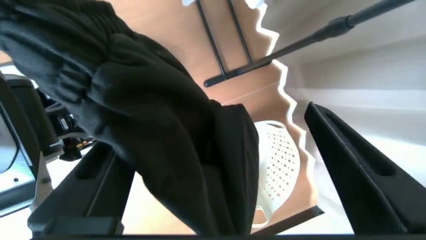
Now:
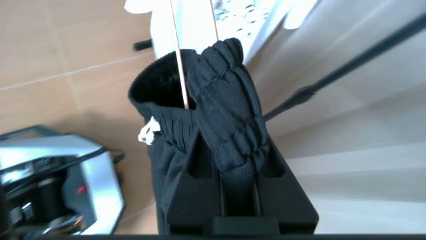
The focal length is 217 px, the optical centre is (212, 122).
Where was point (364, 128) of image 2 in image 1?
[407, 67]
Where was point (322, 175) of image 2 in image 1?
[345, 110]
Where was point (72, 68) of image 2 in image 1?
out of view
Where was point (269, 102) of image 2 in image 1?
[304, 23]
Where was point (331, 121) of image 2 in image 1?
[371, 54]
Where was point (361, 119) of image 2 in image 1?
[408, 56]
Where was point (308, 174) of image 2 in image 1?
[330, 107]
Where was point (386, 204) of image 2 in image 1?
[402, 147]
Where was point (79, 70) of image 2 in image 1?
out of view
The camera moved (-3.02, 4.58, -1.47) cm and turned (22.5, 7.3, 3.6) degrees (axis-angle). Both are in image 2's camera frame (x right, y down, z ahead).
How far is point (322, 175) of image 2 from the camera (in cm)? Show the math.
Match in image 1: (345, 110)
Lens distortion: small
Without the rotation = (345, 110) rotated by (-22.5, -7.3, -3.6) degrees = (316, 188)
Parallax in y = 188 − 175 = 13 px
Pixels from centre = 188 − 122 = 66 px
Depth = (focal length × move down − pixels from centre × move ahead) ÷ parallax = (217 × 4.58 − 66 × (-1.47)) ÷ 13 = (993.86 − (-97.02)) ÷ 13 = 1090.88 ÷ 13 = 83.9 cm
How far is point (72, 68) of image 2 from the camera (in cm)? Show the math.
Match in image 1: out of view, so can't triangulate
Estimated depth ≈ 113.2 cm
